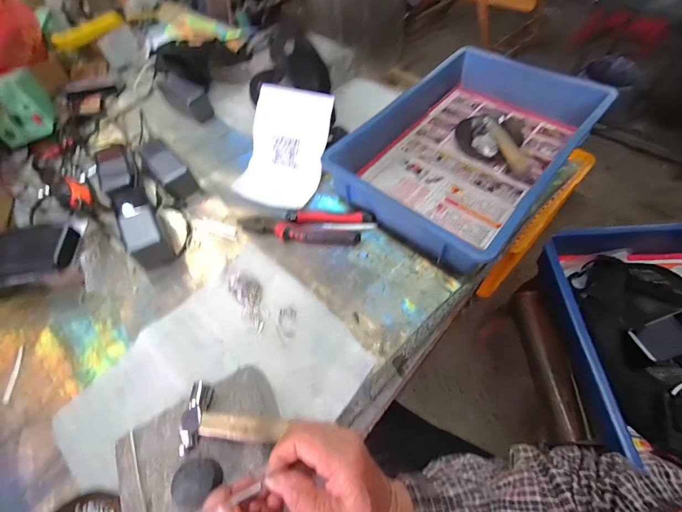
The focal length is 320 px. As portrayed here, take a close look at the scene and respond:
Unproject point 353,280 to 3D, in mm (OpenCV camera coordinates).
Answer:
(19, 36, 468)

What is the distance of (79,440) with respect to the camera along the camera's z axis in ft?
1.230

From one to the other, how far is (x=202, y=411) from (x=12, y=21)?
3.245 feet

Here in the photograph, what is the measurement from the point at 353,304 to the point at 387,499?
238 mm

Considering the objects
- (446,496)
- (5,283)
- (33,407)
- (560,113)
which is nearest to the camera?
(446,496)

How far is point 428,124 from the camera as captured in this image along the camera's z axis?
0.640m

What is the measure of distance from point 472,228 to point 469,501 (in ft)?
1.181

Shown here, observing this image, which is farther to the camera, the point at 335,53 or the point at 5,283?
the point at 335,53

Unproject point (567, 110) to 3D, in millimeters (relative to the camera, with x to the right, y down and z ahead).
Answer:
(430, -276, 607)

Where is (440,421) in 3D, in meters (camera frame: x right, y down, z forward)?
(0.259, 0.428, 0.830)

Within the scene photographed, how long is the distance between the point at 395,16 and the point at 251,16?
0.884m

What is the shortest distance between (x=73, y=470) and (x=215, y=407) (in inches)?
7.80

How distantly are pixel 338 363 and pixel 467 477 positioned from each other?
180 millimetres

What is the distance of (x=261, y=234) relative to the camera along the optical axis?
0.516 meters

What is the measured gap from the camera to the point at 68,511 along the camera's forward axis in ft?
1.091

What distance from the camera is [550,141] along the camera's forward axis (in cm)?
59.5

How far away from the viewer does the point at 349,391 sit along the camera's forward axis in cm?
37.9

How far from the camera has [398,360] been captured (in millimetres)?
392

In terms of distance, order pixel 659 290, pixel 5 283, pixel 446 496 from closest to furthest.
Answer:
pixel 446 496 < pixel 5 283 < pixel 659 290

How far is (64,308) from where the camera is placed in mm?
473

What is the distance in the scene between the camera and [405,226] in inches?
18.30

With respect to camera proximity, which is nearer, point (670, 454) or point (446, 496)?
point (446, 496)
